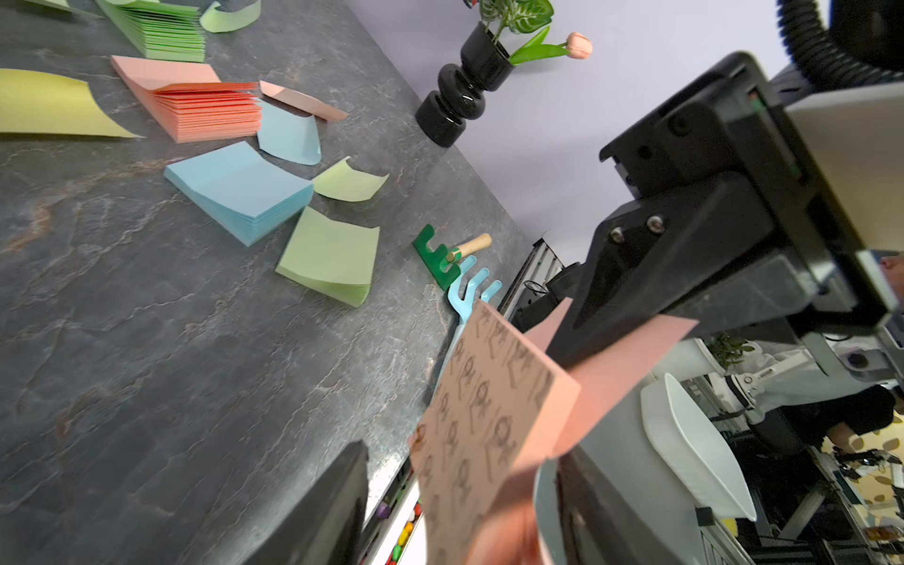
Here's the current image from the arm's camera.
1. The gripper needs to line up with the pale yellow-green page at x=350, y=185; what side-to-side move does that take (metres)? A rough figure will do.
Left by 0.12 metres
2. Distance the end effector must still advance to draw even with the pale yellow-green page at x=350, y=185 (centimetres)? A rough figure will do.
31 centimetres
